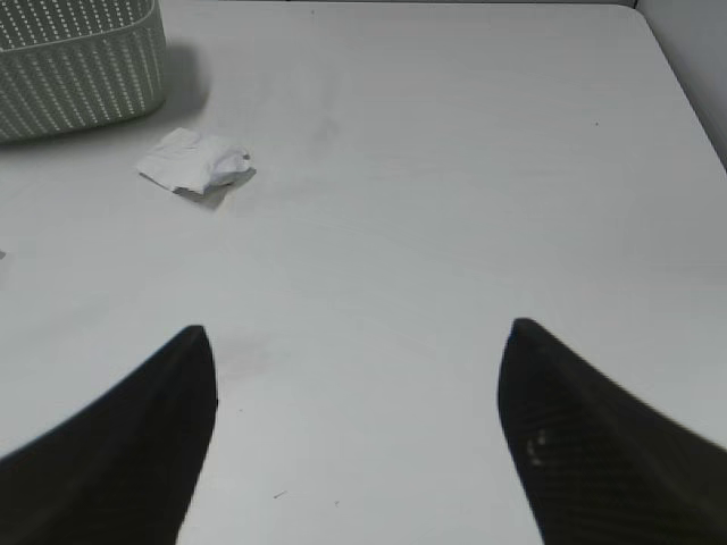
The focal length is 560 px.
Q1. In a straight line, how far is the basket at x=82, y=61 from the fingertips? Tell me briefly.
A1. Looks like 41.3 cm.

